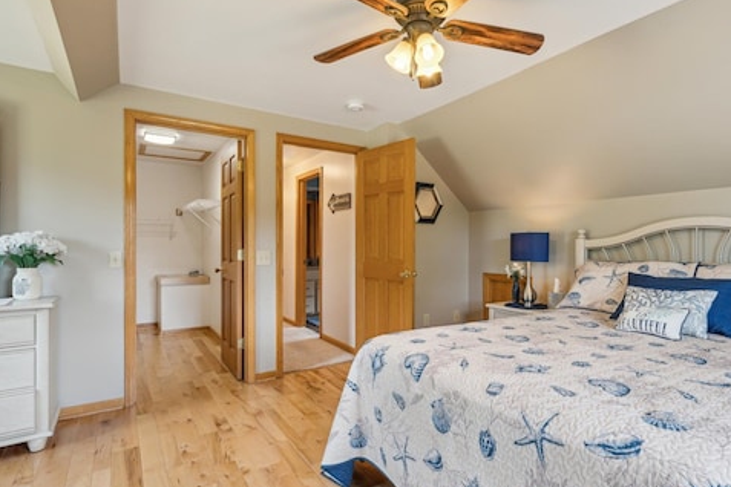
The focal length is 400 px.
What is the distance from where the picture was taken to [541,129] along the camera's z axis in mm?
3060

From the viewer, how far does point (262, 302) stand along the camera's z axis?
11.9 ft

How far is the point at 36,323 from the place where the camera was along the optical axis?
247 centimetres

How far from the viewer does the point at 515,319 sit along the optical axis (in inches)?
96.3

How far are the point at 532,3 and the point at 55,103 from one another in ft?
10.0

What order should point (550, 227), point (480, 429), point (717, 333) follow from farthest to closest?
point (550, 227) → point (717, 333) → point (480, 429)

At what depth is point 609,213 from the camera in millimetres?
3230

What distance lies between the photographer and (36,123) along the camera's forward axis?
9.40ft

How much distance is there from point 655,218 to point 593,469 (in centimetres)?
269

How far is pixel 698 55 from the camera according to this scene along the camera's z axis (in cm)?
203

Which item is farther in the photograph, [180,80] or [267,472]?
[180,80]

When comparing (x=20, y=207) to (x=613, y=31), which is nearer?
(x=613, y=31)

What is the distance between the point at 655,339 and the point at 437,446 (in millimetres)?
1305

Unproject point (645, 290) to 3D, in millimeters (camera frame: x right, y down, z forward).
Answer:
(1658, 277, 2239)

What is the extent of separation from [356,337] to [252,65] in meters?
2.63

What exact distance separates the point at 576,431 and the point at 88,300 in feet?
10.4

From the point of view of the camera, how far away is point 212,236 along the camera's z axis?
5920mm

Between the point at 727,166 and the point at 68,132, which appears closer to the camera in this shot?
the point at 727,166

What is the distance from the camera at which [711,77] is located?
209 cm

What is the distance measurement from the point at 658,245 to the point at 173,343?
16.6ft

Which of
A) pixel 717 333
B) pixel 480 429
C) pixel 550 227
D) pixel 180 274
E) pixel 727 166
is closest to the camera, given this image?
pixel 480 429

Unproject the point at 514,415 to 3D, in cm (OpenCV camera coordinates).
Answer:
(46, 53, 120)

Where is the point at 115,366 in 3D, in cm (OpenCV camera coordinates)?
(-177, 89, 306)
